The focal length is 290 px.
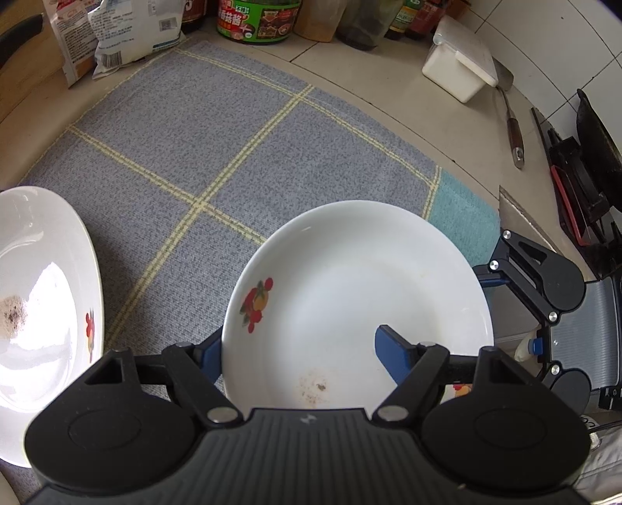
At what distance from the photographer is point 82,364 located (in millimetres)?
126

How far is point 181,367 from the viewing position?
79 millimetres

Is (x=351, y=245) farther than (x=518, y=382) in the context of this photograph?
Yes

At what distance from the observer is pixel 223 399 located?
0.066m

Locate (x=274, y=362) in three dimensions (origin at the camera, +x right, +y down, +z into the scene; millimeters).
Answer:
(-17, 54, 147)

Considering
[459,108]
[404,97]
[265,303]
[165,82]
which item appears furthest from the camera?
[459,108]

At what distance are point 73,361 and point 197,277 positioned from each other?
102mm

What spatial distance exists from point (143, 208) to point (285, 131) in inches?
5.19

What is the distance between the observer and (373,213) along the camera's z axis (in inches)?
6.71

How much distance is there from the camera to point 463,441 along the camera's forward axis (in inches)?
1.82

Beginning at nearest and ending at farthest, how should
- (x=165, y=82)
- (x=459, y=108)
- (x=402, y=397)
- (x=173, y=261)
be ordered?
1. (x=402, y=397)
2. (x=173, y=261)
3. (x=165, y=82)
4. (x=459, y=108)

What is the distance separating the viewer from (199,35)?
256mm

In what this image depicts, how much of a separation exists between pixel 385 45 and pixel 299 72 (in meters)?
0.210

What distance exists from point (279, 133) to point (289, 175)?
4.4cm

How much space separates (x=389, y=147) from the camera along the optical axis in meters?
0.259

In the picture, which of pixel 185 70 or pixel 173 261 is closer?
pixel 173 261

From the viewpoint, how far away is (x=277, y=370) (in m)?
0.147

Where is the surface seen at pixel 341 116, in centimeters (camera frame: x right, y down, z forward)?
(3.3, -13.9, 25.5)

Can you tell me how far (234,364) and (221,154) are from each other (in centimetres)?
15.7

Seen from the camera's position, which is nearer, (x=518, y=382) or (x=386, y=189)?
(x=518, y=382)

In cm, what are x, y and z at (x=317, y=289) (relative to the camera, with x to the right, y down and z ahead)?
(0.6, 1.7, 16.8)

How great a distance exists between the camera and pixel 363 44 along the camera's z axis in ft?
1.040

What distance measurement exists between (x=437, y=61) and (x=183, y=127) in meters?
0.360
